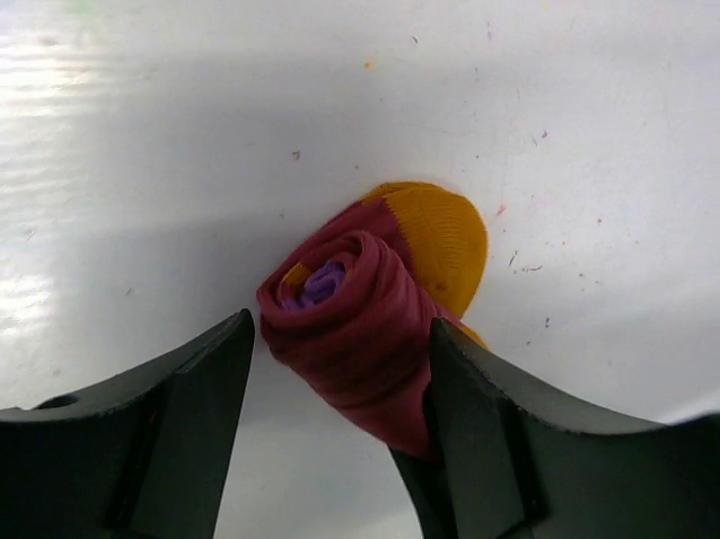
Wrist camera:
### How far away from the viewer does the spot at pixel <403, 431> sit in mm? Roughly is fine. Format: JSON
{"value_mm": 154}

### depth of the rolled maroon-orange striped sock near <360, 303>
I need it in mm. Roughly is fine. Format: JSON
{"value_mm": 145}

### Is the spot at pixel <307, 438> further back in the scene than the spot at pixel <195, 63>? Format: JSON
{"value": true}

